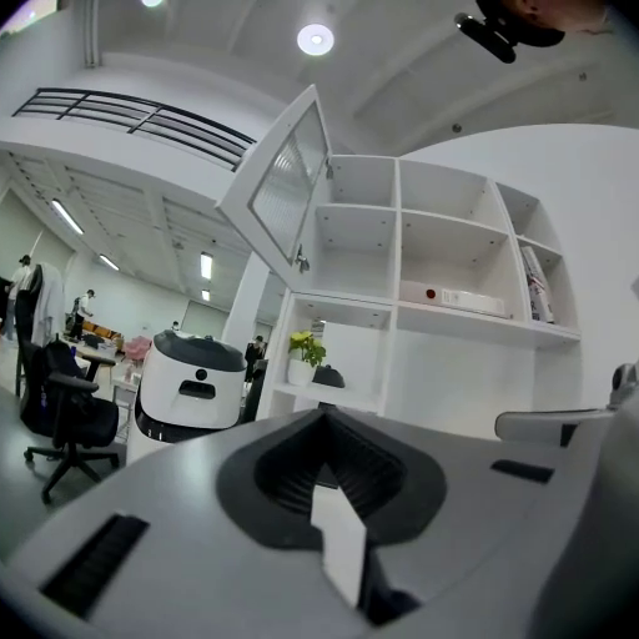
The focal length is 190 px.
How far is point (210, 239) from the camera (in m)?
2.58
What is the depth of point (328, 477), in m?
0.39
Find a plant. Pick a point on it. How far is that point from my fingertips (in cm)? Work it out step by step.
Where the fingertips would meet: at (335, 405), depth: about 11.0 cm
Plant: at (313, 353), depth: about 50.8 cm
Ahead = object depth - fingertip depth = 50.8 - 11.0 = 39.8 cm
Right of the fingertips: about -3.3 cm
Down from the fingertips: about 4.2 cm
Straight-line distance = sqrt(ahead^2 + right^2 + down^2) = sqrt(39.8^2 + (-3.3)^2 + 4.2^2) = 40.2 cm
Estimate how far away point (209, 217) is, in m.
2.12
